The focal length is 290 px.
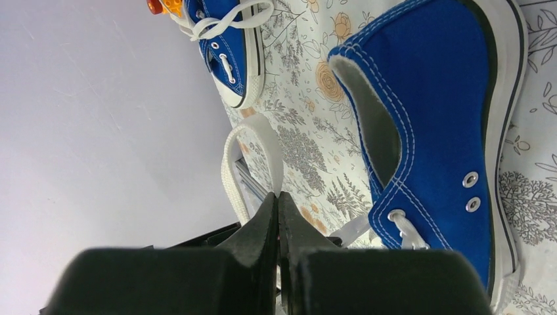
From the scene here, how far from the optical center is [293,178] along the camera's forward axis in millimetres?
474

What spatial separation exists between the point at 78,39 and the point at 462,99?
0.636m

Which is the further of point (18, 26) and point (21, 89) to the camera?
point (21, 89)

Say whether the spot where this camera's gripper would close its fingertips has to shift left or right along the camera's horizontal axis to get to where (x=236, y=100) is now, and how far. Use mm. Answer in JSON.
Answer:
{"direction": "left", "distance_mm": 64}

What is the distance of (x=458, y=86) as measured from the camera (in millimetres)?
116

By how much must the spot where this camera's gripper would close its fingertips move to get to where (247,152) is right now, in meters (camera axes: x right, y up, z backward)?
(-0.075, 0.037, -0.497)

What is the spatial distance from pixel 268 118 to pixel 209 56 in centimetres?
12.1

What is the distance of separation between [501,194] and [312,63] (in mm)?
183

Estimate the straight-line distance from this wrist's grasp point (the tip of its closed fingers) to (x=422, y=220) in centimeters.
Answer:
8.1

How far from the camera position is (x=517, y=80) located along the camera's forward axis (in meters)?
0.125

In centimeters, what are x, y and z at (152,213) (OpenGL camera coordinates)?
(-33.9, -14.0, -74.8)

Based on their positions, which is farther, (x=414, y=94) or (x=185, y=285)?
(x=414, y=94)

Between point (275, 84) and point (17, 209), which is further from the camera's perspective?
point (17, 209)

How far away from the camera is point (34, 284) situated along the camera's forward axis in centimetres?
65.6

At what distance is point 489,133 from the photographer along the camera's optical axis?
135 millimetres

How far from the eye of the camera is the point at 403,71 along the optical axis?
0.111 metres

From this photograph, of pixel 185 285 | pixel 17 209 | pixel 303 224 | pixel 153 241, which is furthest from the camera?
pixel 153 241

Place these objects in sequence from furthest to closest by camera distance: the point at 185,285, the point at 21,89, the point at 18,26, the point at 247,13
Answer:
the point at 21,89
the point at 18,26
the point at 247,13
the point at 185,285

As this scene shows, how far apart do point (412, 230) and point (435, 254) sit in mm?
141

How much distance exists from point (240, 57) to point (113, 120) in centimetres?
41.8

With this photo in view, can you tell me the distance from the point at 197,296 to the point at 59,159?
0.712 meters

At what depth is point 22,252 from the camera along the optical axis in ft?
2.014

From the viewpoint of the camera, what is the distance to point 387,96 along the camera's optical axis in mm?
115

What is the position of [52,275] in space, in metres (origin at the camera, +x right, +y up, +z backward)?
(-0.546, -0.275, -0.670)

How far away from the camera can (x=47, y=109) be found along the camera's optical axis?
0.537 metres

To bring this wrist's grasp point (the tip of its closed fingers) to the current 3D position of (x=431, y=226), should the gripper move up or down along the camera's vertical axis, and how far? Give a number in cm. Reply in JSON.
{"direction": "down", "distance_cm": 1.8}

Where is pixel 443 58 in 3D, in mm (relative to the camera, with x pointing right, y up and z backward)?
(65, 41, -112)
